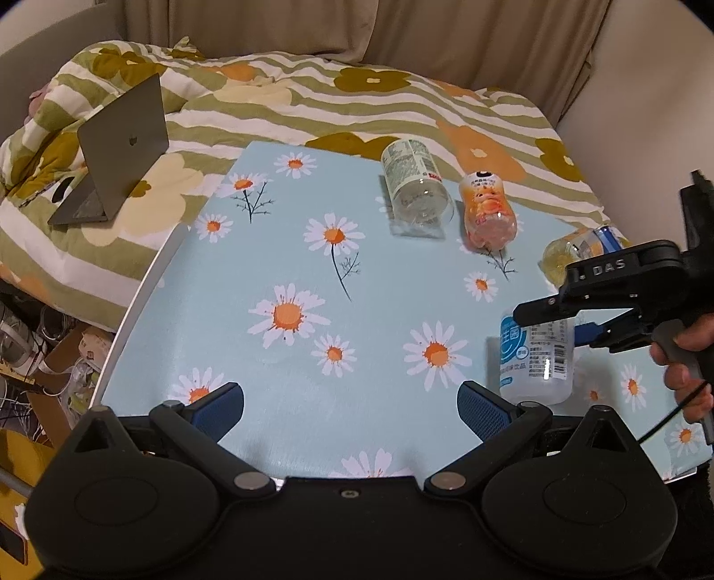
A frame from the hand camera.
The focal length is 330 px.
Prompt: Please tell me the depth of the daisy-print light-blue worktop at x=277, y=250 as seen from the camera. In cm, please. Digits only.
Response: 30.9

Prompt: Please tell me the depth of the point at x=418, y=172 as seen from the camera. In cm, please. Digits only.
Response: 31.4

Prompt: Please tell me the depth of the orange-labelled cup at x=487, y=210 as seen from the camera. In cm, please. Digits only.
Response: 31.6

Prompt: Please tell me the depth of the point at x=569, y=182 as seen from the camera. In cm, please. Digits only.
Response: 81.6

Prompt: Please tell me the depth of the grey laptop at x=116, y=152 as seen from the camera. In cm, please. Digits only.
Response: 46.1

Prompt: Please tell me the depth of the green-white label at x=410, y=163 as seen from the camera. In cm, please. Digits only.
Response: 32.3

